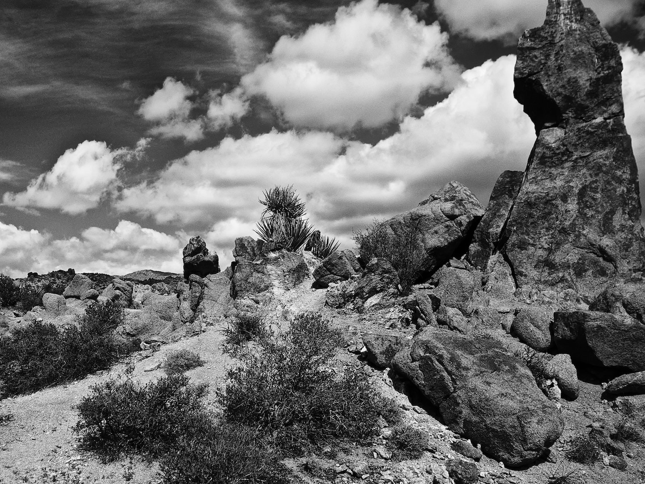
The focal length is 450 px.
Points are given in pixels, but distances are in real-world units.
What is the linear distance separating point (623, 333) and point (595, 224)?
4.14 meters

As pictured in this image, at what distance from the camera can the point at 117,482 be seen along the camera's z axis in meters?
7.58

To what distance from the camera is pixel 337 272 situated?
55.9ft

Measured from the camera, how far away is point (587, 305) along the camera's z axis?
13.2 m

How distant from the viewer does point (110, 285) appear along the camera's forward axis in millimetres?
25908

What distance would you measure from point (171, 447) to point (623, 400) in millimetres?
9978

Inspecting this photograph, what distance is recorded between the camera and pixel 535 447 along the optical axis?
28.6 ft

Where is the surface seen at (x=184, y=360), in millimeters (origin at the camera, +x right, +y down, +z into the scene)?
(-3778, 3258, 12462)

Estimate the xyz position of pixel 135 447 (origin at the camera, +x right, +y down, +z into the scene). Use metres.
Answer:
(-3.49, 3.86, 8.51)

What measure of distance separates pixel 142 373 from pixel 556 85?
15431mm

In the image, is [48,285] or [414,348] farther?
[48,285]

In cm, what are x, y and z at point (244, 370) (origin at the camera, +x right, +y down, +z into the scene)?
(-190, 315, 1114)

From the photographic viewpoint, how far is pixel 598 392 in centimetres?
1093

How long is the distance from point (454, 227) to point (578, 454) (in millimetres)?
9067

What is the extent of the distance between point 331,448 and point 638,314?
8.39 metres

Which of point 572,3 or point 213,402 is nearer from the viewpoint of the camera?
point 213,402

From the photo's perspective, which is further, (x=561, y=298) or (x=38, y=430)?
(x=561, y=298)

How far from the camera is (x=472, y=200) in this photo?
1792cm

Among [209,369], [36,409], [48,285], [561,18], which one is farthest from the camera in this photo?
[48,285]

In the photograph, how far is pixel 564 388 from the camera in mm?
10808

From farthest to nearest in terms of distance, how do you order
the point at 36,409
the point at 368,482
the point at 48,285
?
the point at 48,285 → the point at 36,409 → the point at 368,482

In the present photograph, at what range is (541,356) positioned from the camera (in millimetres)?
11497

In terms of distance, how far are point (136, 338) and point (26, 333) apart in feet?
12.0
